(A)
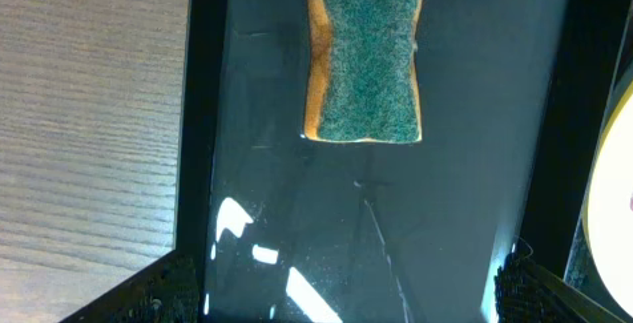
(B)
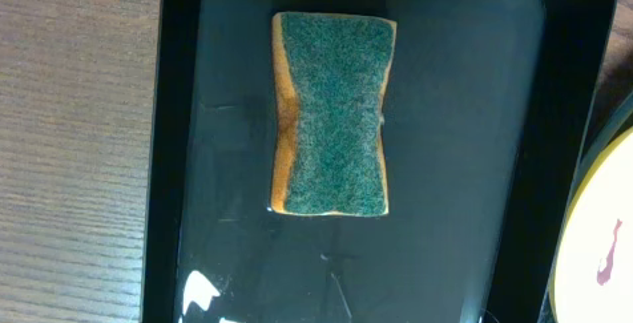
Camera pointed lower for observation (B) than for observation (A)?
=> No
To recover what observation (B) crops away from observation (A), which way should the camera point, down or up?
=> Down
